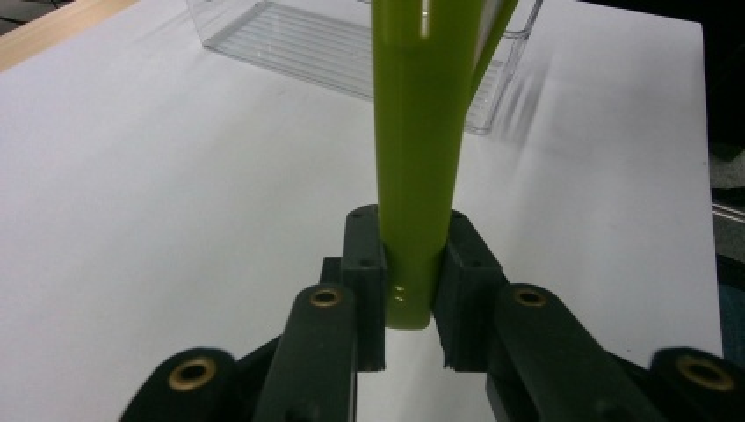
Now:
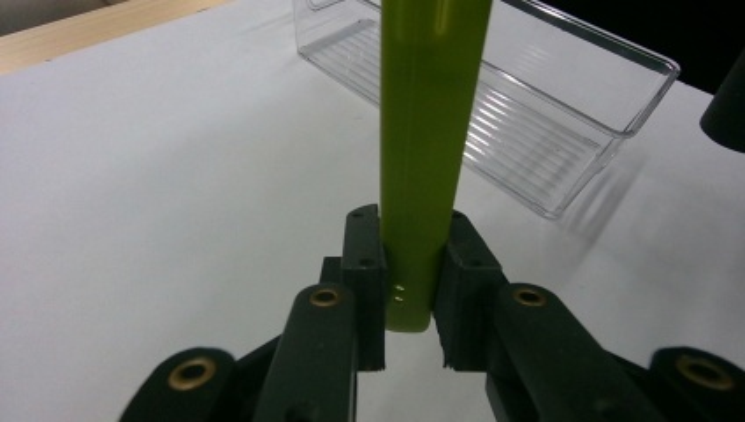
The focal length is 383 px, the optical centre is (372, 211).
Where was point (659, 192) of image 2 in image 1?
[566, 89]
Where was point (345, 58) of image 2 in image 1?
[252, 41]
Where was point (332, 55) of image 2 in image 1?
[240, 41]
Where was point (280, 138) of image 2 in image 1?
[211, 128]
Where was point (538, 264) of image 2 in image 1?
[482, 174]
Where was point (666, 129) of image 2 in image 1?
[558, 37]
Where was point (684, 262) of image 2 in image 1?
[601, 140]
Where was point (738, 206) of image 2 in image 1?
[630, 85]
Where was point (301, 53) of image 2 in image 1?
[207, 46]
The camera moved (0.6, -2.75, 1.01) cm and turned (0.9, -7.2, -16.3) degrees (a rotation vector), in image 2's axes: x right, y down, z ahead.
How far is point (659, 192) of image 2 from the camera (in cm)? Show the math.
In image 1: (566, 89)
Lens distortion: small
Without the rotation = (566, 89) rotated by (-0.9, 7.2, 16.3) degrees = (658, 157)
Shift in y = 157 − 192 = -35 px
Pixels from centre = 157 − 211 = -54 px
Depth = (focal length × move down − pixels from centre × move ahead) / shift = (383 × (-2.75) − (-54) × 1.01) / (-35) = (-1053.25 − (-54.54)) / (-35) = -998.71 / (-35) = 28.5 cm
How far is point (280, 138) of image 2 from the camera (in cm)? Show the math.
In image 1: (211, 128)
Lens distortion: small
Without the rotation = (211, 128) rotated by (-0.9, 7.2, 16.3) degrees = (292, 104)
Shift in y = 104 − 138 = -34 px
Pixels from centre = 104 − 211 = -107 px
Depth = (focal length × move down − pixels from centre × move ahead) / shift = (383 × (-2.75) − (-107) × 1.01) / (-34) = (-1053.25 − (-108.07)) / (-34) = -945.18 / (-34) = 27.8 cm
